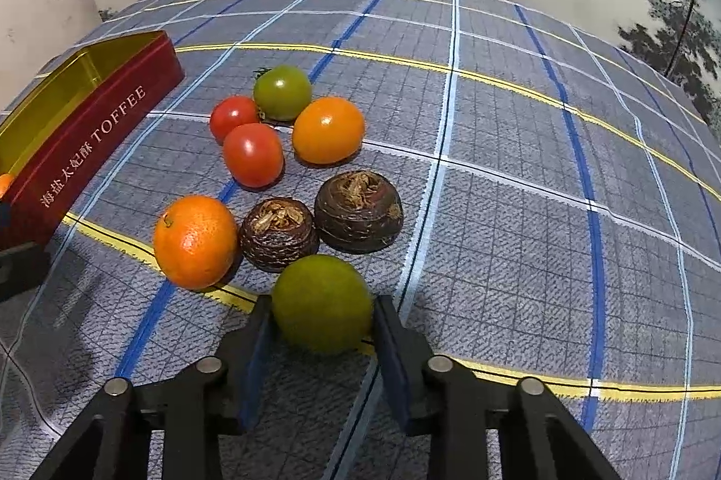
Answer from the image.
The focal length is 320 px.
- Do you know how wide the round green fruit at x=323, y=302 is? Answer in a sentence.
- To fit around the round green fruit at x=323, y=302, the fingers should spread 3.4 cm.
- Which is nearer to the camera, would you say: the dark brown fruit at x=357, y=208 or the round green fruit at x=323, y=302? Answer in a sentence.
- Weighing the dark brown fruit at x=357, y=208 against the round green fruit at x=323, y=302 for camera distance, the nearer is the round green fruit.
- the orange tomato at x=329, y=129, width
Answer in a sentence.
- From the image, the width of the orange tomato at x=329, y=129 is estimated at 3.7 cm.
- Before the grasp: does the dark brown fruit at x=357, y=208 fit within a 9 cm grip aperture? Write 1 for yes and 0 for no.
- 1
